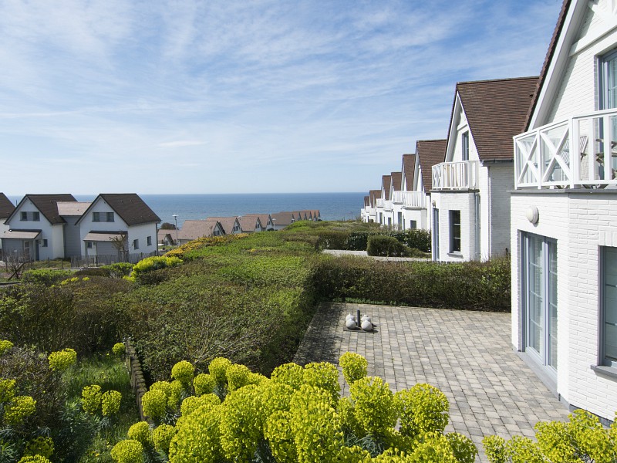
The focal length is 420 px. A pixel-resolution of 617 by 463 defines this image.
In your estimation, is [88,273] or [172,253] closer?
[172,253]

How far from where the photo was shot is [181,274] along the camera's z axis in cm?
1294

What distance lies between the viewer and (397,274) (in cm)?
1433

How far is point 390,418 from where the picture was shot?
10.7 ft

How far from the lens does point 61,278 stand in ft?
72.8

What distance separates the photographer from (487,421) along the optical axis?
6.58 meters

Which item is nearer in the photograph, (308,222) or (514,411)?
(514,411)

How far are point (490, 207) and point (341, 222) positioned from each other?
30640mm

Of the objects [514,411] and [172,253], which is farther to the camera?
[172,253]

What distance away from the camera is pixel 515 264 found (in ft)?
29.5

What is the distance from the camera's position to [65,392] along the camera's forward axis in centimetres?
590

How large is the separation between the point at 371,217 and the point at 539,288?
184 feet

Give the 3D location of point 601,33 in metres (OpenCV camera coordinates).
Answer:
(5.34, -3.61, 7.62)

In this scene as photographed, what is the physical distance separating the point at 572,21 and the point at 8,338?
12504 mm

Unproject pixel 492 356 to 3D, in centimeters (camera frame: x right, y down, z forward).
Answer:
(411, 280, 932)

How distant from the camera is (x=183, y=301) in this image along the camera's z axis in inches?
369

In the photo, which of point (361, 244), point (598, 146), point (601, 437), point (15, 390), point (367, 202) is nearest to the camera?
point (601, 437)

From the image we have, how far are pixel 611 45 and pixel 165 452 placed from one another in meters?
9.27

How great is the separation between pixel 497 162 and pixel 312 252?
8.46 meters

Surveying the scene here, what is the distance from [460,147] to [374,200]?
46.0 meters

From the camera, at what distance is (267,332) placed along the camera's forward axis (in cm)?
763

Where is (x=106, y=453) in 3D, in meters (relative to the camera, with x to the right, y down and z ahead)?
(-2.59, 2.84, 5.34)

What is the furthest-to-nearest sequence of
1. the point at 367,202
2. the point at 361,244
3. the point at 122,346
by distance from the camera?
the point at 367,202
the point at 361,244
the point at 122,346
